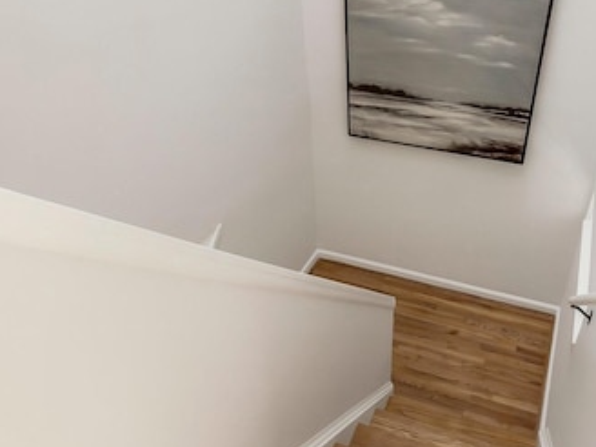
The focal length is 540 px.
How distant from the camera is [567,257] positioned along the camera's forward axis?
325 centimetres

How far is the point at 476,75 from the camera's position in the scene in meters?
2.75

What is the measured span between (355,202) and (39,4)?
247cm

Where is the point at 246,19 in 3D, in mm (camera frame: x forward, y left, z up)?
(2569, 227, 959)

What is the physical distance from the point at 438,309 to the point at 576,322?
1.44 meters

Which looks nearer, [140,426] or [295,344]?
[140,426]

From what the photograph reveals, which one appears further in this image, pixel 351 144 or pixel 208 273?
pixel 351 144

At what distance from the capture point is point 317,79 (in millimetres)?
3304

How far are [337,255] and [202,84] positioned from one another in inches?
81.7

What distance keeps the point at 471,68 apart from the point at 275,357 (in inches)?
78.4

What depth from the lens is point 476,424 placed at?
296cm

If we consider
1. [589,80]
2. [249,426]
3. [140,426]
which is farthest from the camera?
[589,80]

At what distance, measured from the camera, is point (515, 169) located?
304 cm

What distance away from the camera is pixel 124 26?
1884 millimetres

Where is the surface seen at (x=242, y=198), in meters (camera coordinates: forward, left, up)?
(2.89, 0.27, 0.13)

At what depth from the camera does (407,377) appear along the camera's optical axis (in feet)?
11.0

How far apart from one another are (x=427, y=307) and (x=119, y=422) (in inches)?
122

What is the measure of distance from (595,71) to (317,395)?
2.04 m

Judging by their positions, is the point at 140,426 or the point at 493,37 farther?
the point at 493,37

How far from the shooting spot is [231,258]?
1.11 meters

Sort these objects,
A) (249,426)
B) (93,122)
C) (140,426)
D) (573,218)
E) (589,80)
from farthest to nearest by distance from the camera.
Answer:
(573,218)
(589,80)
(93,122)
(249,426)
(140,426)

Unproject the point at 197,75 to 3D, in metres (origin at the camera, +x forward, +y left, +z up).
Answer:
(2.31, 0.40, 0.62)

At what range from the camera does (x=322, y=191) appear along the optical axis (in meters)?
3.82
